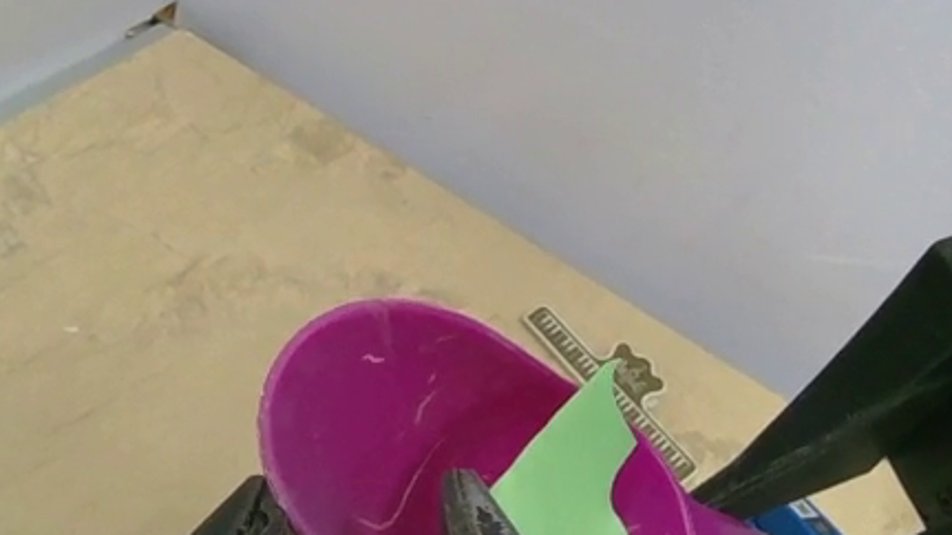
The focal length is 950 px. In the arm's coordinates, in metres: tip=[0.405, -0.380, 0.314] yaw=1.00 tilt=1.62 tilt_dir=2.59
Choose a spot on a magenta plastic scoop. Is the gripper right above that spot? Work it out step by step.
Magenta plastic scoop: pixel (411, 396)
Spot straight below the gripper: (362, 503)
Gap right in the picture: about 0.008 m
Gap up in the picture: about 0.023 m
Picture right, in the arm's axes = (cos(yaw), sin(yaw)) = (cos(1.00), sin(1.00)) = (0.540, 0.841)
Picture up, in the arm's axes = (-sin(yaw), cos(yaw)) = (-0.841, 0.540)
Move = gap right * picture right + gap up * picture up = 0.008 * (0.540, 0.841) + 0.023 * (-0.841, 0.540) = (-0.015, 0.019) m
Goal = tip + move = (0.405, -0.380) + (-0.015, 0.019) = (0.390, -0.361) m
Distance to move = sqrt((-0.015)^2 + 0.019^2) = 0.024 m
Lined up (within 0.02 m)? 0.024 >= 0.02, so no
